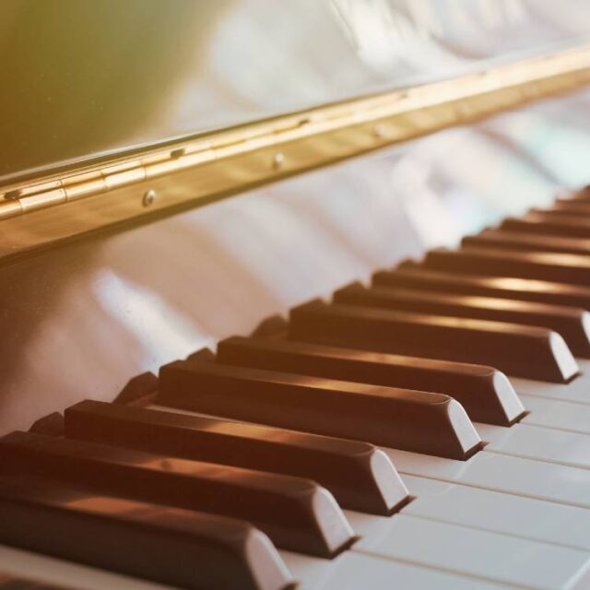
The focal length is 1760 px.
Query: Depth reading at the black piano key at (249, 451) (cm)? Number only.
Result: 39.8
